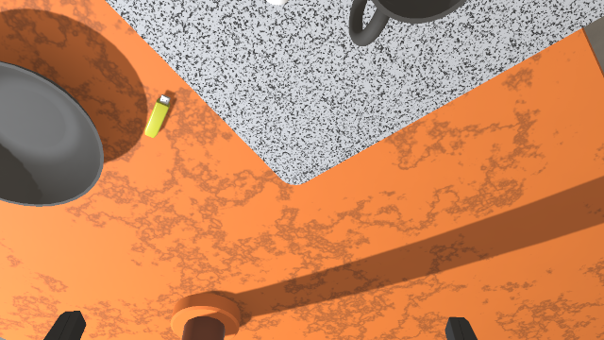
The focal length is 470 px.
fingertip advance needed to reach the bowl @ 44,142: 29.0 centimeters
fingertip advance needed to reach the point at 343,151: 30.3 centimeters
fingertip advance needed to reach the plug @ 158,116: 29.0 centimeters
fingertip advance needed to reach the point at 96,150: 26.9 centimeters
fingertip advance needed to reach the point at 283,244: 30.4 centimeters
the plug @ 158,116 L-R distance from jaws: left by 12.5 centimeters
